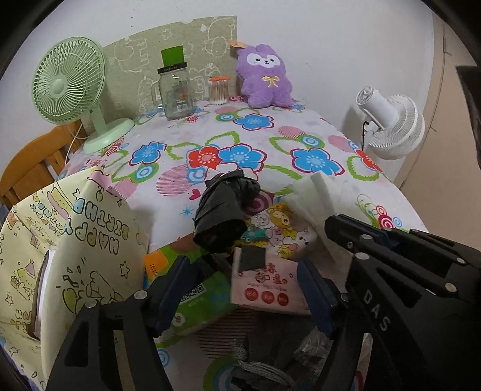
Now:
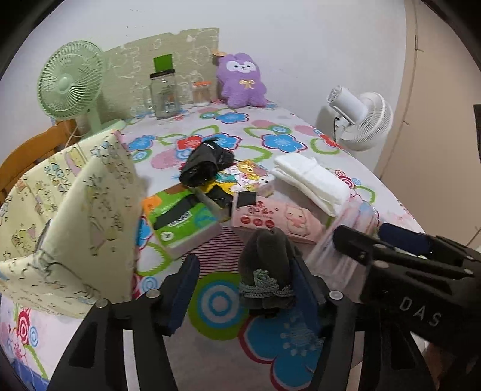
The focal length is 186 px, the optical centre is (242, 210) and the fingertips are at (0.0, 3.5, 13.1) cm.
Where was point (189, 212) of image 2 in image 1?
[203, 284]
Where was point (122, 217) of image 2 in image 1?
[119, 289]
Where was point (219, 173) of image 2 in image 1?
[246, 228]
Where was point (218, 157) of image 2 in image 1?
[243, 200]
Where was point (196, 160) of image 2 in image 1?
[216, 215]
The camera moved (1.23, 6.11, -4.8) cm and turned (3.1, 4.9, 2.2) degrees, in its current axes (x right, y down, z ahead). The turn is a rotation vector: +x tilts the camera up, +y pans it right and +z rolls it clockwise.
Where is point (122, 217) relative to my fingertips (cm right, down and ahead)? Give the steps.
Same point in image 1: (119, 289)
Lens distortion: too large to triangulate
Depth by eye ≈ 13.8 cm
Right of the camera ≈ -10.5 cm
Down from the camera ≈ 0.6 cm
Offset = (right, down, depth) - fingertips = (-10.5, 0.6, 13.8) - (0.0, 3.5, 13.1) = (-10.5, -2.9, 0.7) cm
Between the fingers? no
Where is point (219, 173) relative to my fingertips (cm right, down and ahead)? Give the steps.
Same point in image 1: (246, 228)
Lens distortion: small
With the camera's turn undone = (246, 228) rotated by (-3.1, -4.9, -2.2) degrees = (231, 238)
Disparity in y = 238 - 173 = 65 px
Pixels from centre = 238 - 210 = 28 px
Depth = (focal length · move down - pixels from centre · move ahead) / disparity = (186 · 6.11 - 28 · (-4.8)) / 65 = (1136.46 - (-134.4)) / 65 = 1270.86 / 65 = 19.6 cm
Right of the camera = (x - centre x) · depth / focal length = (219 - 242) · 19.6 / 186 = -2.4 cm
Down from the camera = (y - centre y) · depth / focal length = (173 - 210) · 19.6 / 186 = -3.9 cm
Offset = (right, down, depth) - fingertips = (-2.4, -3.9, 19.6) - (0.0, 3.5, 13.1) = (-2.4, -7.4, 6.5) cm
Between the fingers? no
